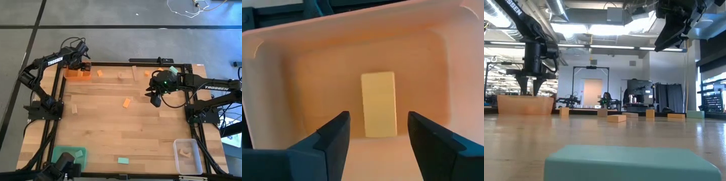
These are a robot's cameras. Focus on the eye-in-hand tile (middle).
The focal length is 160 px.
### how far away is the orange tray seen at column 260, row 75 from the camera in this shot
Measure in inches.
Maybe 5.6 inches.

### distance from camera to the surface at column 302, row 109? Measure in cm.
I'd say 18.8 centimetres.

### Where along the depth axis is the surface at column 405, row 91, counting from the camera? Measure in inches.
The depth is 6.9 inches.

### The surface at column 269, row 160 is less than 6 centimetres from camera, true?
yes

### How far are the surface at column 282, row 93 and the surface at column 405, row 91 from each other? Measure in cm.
Around 12.9 centimetres, point to point.

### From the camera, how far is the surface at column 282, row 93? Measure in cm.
Maybe 17.2 centimetres.

